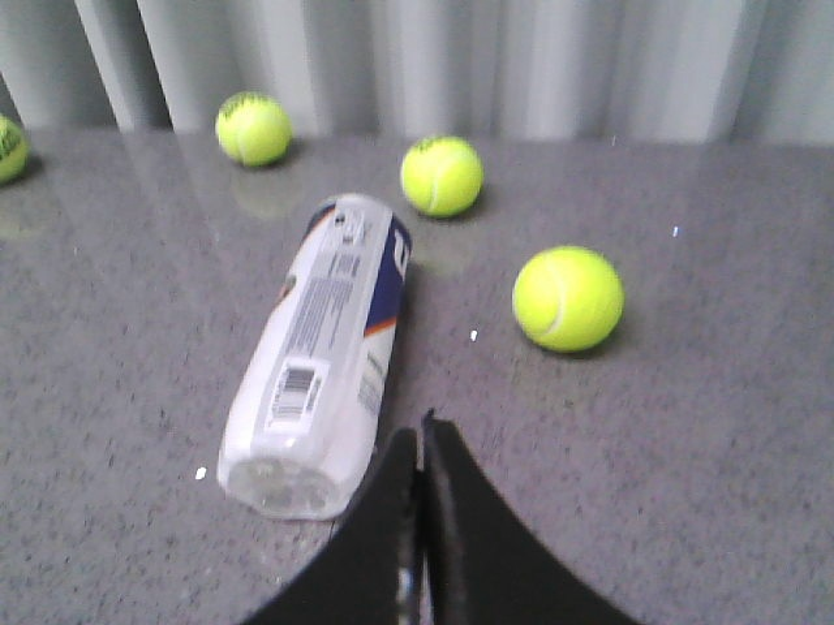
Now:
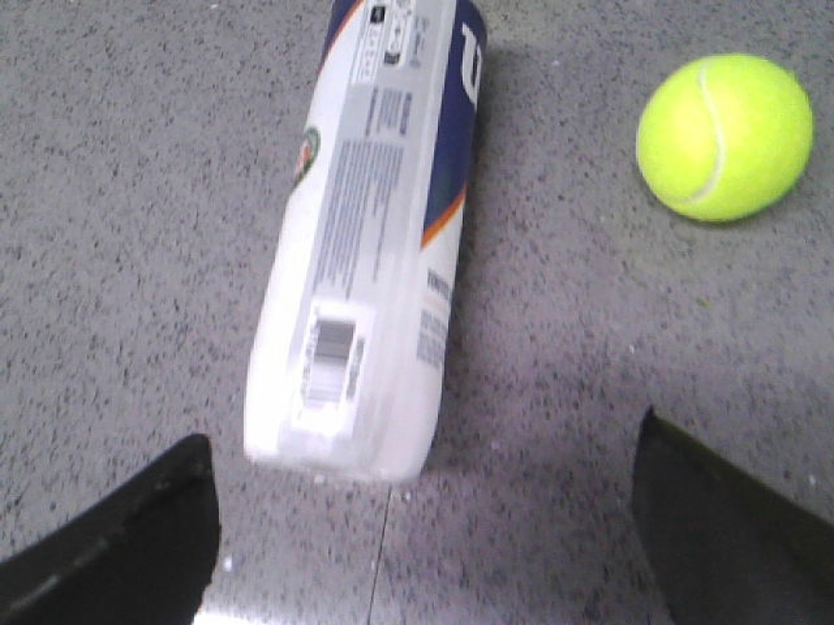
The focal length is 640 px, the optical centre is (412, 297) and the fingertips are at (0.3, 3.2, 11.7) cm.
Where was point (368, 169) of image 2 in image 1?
[329, 291]
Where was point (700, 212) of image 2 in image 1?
[555, 341]
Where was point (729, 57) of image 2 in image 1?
[563, 247]
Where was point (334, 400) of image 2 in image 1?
[297, 412]
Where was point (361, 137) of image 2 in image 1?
[325, 276]
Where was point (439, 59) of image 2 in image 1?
[379, 243]
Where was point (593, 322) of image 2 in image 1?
[491, 417]
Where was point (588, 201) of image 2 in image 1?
[485, 346]
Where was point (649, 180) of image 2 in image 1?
[521, 324]
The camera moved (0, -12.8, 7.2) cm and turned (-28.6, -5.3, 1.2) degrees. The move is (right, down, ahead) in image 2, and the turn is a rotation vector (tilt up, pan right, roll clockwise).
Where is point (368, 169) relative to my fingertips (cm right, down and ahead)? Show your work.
Same point in image 1: (329, 291)
Lens distortion: small
With the camera's turn undone = (329, 291) rotated by (28.6, 5.3, -1.2) degrees = (379, -57)
Shift in y = -57 − 169 = -226 px
Pixels from centre = -57 − 297 = -354 px
Depth = (focal length × move down − pixels from centre × move ahead) ÷ shift = (640 × (-12.8) − (-354) × 7.2) ÷ (-226) = (-8192 − (-2548.8)) ÷ (-226) = -5643.2 ÷ (-226) = 25.0 cm
Right of the camera = (x − centre x) × depth ÷ focal length = (368 − 412) × 25.0 ÷ 640 = -1.7 cm
Down from the camera = (y − centre y) × depth ÷ focal length = (169 − 297) × 25.0 ÷ 640 = -5.0 cm
Offset = (right, down, depth) − fingertips = (-1.7, -5.0, 25.0) − (0.3, 3.2, 11.7) = (-2.0, -8.2, 13.3) cm
Would closing now pinch that exact spot? no
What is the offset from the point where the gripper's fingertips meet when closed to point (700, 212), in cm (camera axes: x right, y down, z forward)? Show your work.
Same point in image 1: (555, 341)
Lens distortion: small
With the camera's turn undone = (555, 341) rotated by (28.6, 5.3, -1.2) degrees = (635, -5)
Shift in y = -5 − 212 = -217 px
Pixels from centre = -5 − 297 = -302 px
Depth = (focal length × move down − pixels from centre × move ahead) ÷ shift = (640 × (-12.8) − (-302) × 7.2) ÷ (-217) = (-8192 − (-2174.4)) ÷ (-217) = -6017.6 ÷ (-217) = 27.7 cm
Right of the camera ≈ 12.3 cm
Down from the camera ≈ -3.6 cm
Offset = (right, down, depth) − fingertips = (12.3, -3.6, 27.7) − (0.3, 3.2, 11.7) = (12.0, -6.8, 16.0) cm
Would closing now pinch that exact spot? no
